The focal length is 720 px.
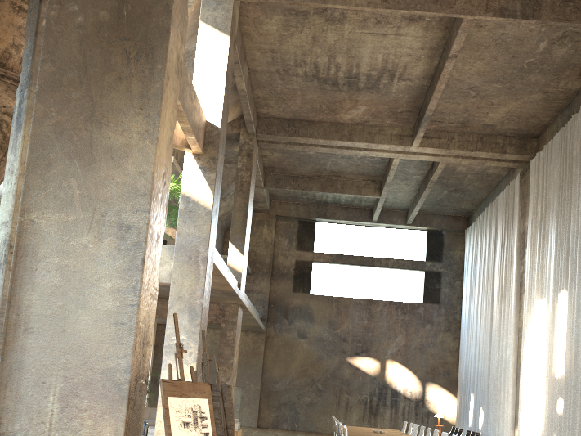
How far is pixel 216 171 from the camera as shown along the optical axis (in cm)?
1334

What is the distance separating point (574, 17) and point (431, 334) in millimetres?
17375

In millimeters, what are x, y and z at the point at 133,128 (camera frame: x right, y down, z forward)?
(-1326, -749, 6251)

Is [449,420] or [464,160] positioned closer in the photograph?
[464,160]

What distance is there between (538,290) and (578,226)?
123 inches

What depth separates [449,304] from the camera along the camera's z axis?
29.3 meters

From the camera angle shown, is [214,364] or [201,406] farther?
[214,364]

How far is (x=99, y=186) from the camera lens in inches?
241

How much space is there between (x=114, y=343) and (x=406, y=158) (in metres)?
17.2

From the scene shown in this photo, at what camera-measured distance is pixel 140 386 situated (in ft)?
19.9

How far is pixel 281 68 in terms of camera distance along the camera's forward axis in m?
18.2

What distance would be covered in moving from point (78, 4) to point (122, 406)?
3.48 metres

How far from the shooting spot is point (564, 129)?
59.7ft

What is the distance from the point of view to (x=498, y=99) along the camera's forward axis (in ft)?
61.3

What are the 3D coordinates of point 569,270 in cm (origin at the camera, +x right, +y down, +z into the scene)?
(646, 120, 1642)

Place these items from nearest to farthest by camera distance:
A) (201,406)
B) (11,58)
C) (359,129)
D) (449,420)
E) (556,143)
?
(201,406) < (11,58) < (556,143) < (359,129) < (449,420)

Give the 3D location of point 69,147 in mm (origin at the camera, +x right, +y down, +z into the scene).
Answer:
(-1860, -581, 6225)

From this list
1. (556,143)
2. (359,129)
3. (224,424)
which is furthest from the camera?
(359,129)

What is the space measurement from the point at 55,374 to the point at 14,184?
2374mm

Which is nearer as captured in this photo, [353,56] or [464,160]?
[353,56]

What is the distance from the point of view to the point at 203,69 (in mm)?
13823

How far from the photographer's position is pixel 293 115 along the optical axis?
69.1 feet

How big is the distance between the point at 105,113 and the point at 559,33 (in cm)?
1194
